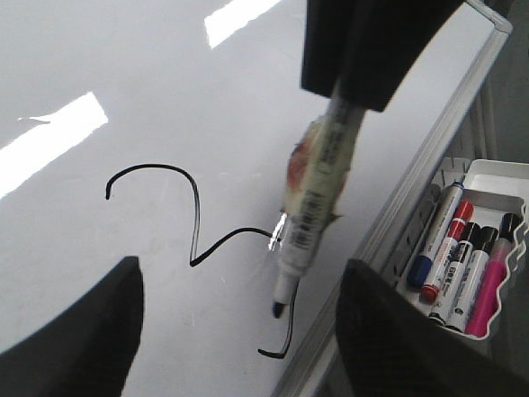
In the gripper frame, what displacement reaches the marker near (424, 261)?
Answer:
Right 0.188 m, down 0.178 m, forward 0.287 m.
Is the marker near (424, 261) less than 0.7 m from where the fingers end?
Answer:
Yes.
